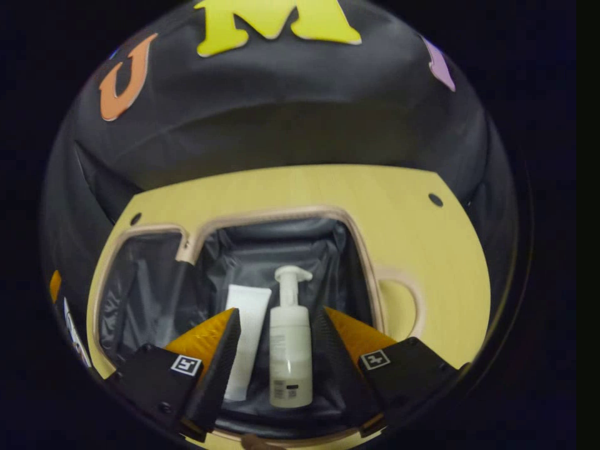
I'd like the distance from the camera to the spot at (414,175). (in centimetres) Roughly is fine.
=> It's about 51 centimetres away.
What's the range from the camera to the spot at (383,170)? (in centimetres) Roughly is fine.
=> Roughly 52 centimetres from the viewpoint.
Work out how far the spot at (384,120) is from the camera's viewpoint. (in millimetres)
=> It's 469 millimetres away.
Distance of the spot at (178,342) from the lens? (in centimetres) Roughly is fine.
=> I'd say 8 centimetres.
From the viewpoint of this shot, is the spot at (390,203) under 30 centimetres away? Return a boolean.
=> False
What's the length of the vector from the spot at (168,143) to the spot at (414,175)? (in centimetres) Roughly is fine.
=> Somewhere around 67 centimetres.
